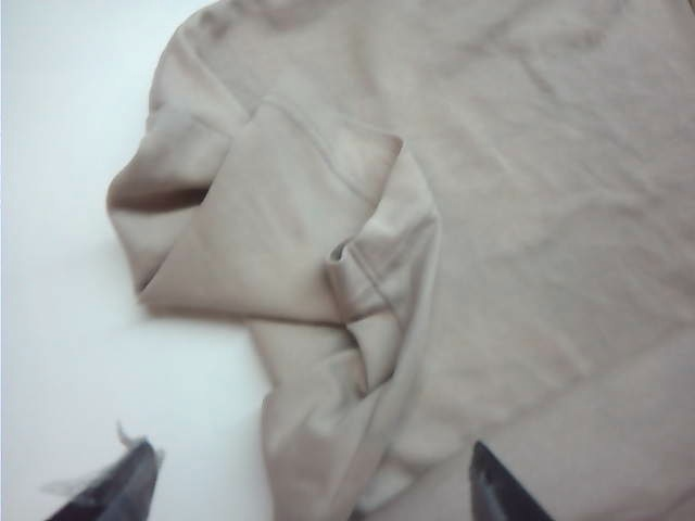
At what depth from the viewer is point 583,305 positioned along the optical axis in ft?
0.862

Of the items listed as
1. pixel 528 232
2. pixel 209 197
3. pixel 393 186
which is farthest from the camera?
pixel 528 232

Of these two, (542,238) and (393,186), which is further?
(542,238)

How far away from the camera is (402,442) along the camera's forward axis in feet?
0.791

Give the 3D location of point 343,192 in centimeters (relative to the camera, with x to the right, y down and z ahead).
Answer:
(-0.7, -3.5, 24.9)

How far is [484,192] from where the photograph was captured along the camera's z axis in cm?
26.0

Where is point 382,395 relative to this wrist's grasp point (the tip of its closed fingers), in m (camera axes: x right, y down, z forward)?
(0.021, 0.020, 0.119)

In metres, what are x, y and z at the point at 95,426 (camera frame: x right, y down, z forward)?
(-0.117, 0.074, 0.222)

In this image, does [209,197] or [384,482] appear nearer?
[209,197]

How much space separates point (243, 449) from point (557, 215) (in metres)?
0.199

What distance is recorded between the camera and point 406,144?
0.255 meters

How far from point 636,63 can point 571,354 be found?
17.2cm

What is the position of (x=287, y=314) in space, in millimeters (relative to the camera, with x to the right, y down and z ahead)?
(-33, 25, 234)

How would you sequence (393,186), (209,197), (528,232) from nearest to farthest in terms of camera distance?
(209,197)
(393,186)
(528,232)

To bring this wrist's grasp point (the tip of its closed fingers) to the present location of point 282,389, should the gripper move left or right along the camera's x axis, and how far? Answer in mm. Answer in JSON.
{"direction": "left", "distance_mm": 25}

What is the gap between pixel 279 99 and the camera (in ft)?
0.802

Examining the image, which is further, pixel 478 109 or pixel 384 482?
pixel 478 109

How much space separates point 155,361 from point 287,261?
0.250 ft

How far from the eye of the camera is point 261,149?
0.216m

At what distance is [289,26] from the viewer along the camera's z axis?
254mm

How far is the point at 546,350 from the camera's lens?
0.257m

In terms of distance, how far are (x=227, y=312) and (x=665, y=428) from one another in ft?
0.724

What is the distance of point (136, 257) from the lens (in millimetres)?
223

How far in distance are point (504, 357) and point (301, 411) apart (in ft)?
0.355

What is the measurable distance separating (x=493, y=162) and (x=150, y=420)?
21.2 centimetres

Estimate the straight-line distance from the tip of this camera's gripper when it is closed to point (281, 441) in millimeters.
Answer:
125

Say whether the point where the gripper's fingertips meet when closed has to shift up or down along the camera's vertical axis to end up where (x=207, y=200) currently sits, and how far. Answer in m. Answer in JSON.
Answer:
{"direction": "up", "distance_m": 0.064}
